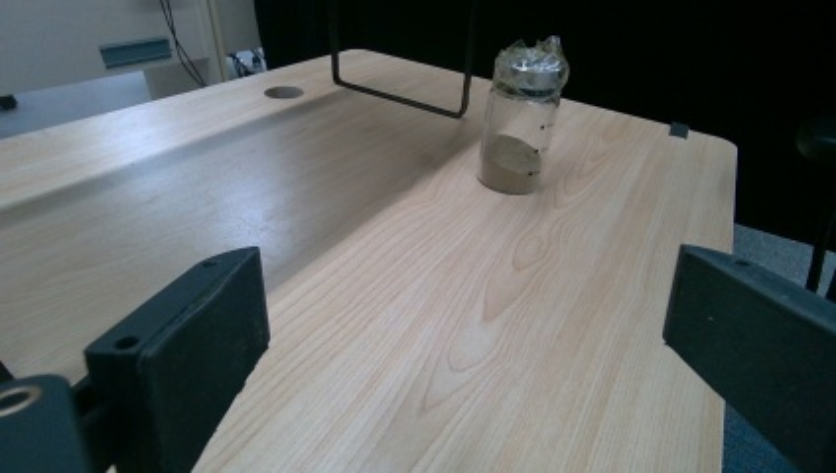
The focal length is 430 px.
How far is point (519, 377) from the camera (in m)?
0.29
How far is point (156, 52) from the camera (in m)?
1.50
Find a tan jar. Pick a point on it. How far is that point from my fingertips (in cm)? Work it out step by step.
Where the fingertips would meet: pixel (454, 266), depth ≈ 11.4 cm
Tan jar: pixel (523, 119), depth ≈ 45.6 cm
Forward = object depth − fingertip depth = 45.6 − 11.4 = 34.2 cm
Right of the fingertips ≈ 10.2 cm
Down from the fingertips ≈ -13.4 cm
Total distance = √(forward² + right² + down²) = √(34.2² + 10.2² + (-13.4)²) = 38.1 cm
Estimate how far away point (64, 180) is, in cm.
45.2
